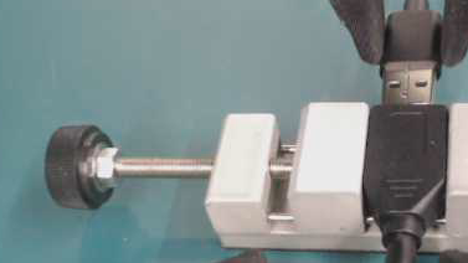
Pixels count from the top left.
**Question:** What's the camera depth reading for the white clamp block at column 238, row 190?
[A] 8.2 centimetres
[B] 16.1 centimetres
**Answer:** B

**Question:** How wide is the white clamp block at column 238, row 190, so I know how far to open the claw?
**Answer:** 1.3 centimetres.

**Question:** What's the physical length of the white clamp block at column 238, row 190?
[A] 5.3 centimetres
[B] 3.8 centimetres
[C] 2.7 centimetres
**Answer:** C

